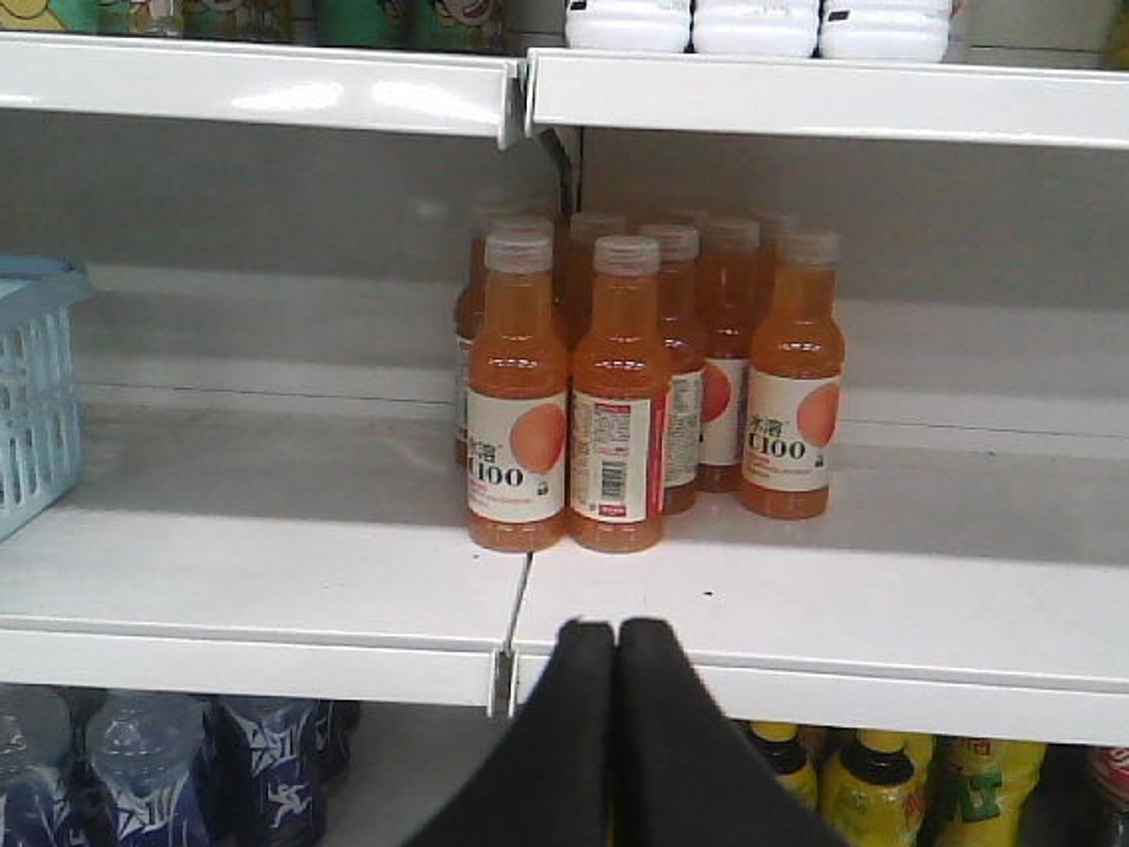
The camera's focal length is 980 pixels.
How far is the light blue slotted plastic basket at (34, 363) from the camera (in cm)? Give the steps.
Real size ~ 17.3 cm
Opposite edges: (34, 257), (34, 515)
Size in the image = 515 - 257 = 258 px
Distance from the camera = focal length * real size / size in the image = 980 * 17.3 / 258 = 65.7 cm
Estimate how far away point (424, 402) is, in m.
0.845
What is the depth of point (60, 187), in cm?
79.7
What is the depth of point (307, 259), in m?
0.812
